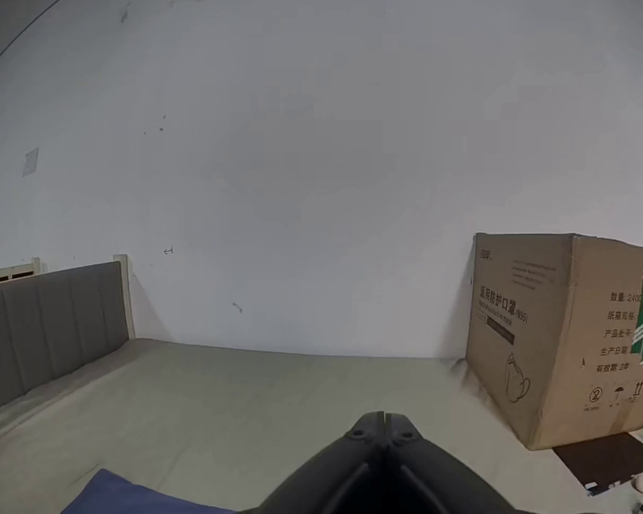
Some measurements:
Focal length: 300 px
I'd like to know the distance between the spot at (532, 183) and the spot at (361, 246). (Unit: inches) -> Approx. 28.7 in
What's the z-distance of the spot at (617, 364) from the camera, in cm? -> Approx. 40.8 cm
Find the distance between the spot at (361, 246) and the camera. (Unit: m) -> Approx. 1.101 m
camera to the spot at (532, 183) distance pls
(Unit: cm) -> Approx. 96.9 cm
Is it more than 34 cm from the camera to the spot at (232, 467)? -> Yes
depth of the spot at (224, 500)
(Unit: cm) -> Approx. 40.2 cm
